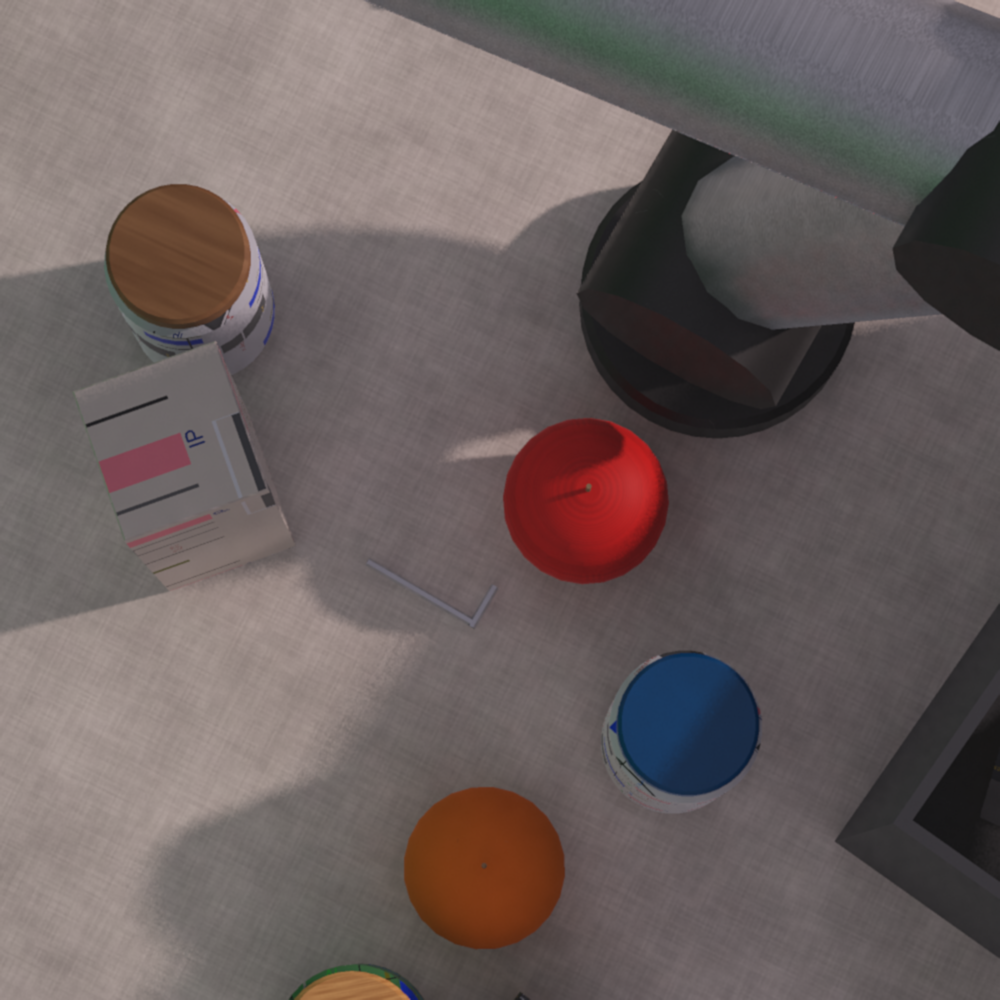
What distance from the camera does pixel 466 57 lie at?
155.4 cm

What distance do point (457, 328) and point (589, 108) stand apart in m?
0.135

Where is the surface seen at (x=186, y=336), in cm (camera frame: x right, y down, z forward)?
(-14.8, -7.7, 141.3)

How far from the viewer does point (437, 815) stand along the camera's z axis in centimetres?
144.0

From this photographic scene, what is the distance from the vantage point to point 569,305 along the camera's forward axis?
1.535 metres

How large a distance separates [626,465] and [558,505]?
3.9cm

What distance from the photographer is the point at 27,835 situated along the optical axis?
149.4 centimetres

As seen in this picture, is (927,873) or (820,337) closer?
(927,873)

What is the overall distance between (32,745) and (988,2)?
62.4 centimetres

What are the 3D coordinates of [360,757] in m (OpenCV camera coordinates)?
(-0.070, 0.129, 1.500)

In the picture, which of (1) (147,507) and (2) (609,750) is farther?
(2) (609,750)

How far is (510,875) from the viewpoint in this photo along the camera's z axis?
1.421 metres

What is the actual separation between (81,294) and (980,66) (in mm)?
628

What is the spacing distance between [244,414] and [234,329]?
0.058m

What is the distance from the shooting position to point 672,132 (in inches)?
55.29

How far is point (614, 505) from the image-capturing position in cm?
144.5

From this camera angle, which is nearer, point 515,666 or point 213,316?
point 213,316

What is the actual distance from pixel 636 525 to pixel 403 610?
0.137 m

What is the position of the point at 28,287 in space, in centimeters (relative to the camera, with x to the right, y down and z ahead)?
(-24.2, -10.9, 153.5)

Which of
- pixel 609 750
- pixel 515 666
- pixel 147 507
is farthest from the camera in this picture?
pixel 515 666

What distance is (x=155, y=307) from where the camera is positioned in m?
1.395

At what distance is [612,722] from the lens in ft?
4.551

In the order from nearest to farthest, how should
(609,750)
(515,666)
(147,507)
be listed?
(147,507) → (609,750) → (515,666)
